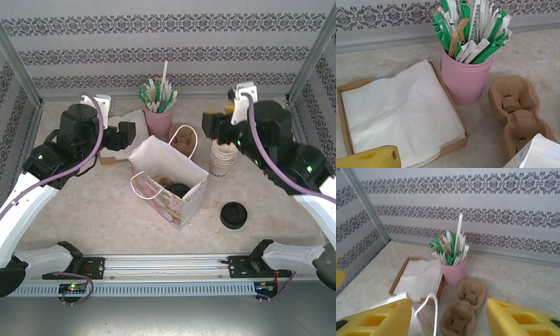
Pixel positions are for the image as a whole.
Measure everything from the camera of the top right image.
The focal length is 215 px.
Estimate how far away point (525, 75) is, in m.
0.610
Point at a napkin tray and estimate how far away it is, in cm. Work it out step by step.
Pixel: (397, 111)
Edge pixels: (344, 138), (452, 104)
Span in the image = sqrt((452 - 344)**2 + (138 - 104)**2) = 113 px
Real span ~ 21.3 cm
Distance from the camera = focal length * real span / span in the image = 215 * 21.3 / 113 = 40.5 cm
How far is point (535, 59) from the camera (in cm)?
65.4
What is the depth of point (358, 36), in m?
0.578
